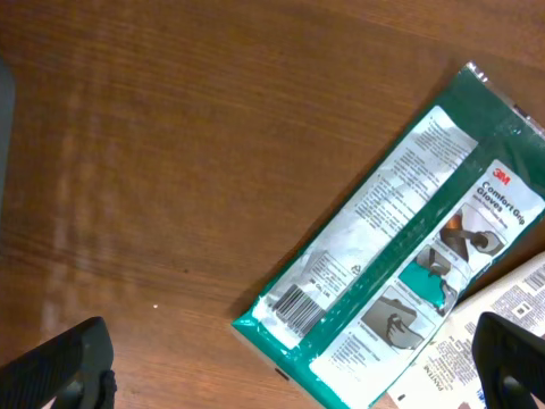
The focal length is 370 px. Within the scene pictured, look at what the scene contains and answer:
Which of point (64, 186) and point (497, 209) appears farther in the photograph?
point (64, 186)

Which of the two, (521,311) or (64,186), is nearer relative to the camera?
(521,311)

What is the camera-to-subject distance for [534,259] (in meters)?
0.307

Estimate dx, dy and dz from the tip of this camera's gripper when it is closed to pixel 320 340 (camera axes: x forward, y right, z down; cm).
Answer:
(22.2, 3.7, 8.4)

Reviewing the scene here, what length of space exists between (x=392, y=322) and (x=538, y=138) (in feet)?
0.676

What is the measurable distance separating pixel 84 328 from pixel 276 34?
0.973 ft

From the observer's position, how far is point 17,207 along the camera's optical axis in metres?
0.331

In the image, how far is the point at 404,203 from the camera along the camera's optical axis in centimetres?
31.3

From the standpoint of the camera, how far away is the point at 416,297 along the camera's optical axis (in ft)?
1.015

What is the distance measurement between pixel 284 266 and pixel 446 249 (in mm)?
142

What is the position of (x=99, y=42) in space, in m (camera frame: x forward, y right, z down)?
(0.324, -0.148, -0.139)

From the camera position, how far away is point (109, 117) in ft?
1.071

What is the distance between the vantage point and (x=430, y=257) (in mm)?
309

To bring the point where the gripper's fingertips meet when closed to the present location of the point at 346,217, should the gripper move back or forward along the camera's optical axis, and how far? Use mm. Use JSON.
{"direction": "forward", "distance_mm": 223}

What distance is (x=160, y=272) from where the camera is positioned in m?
0.331

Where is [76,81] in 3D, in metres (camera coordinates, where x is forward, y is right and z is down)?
(0.326, -0.168, -0.106)

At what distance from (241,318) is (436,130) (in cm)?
23.8

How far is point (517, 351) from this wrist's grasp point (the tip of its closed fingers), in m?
0.052

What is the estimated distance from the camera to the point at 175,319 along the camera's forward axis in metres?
0.333

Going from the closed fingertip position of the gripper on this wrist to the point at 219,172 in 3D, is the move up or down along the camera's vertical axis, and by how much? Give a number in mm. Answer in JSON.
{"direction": "up", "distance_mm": 62}

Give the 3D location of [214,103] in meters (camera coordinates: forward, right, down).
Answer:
(0.324, -0.050, -0.087)

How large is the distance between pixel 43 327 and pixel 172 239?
13.8 centimetres

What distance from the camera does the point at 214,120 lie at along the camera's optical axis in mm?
325

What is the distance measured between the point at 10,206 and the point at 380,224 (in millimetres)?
321
